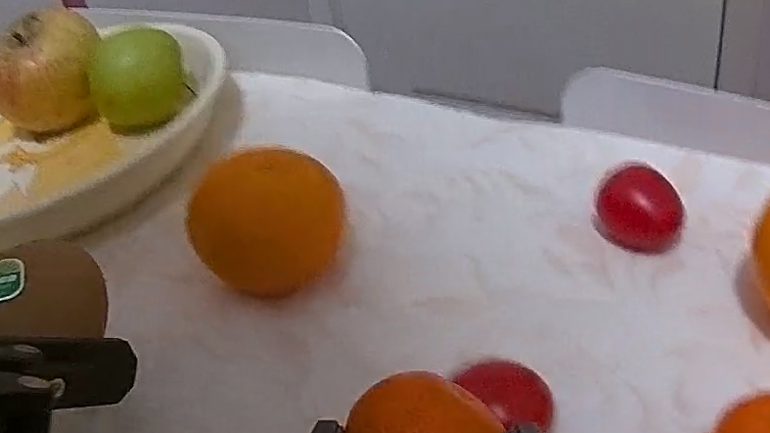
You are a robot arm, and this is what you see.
What depth does the camera see the pale patterned cloth at (474, 250) at? Reply in plain English. Looks like 27.1 cm.
Can the hand, opened 1 cm, get around the small red fruit at (637, 201)? No
Estimate the distance from the camera to the green apple at (137, 69). Reply in plain English. The camera is 33.1 cm from the green apple at (137, 69).
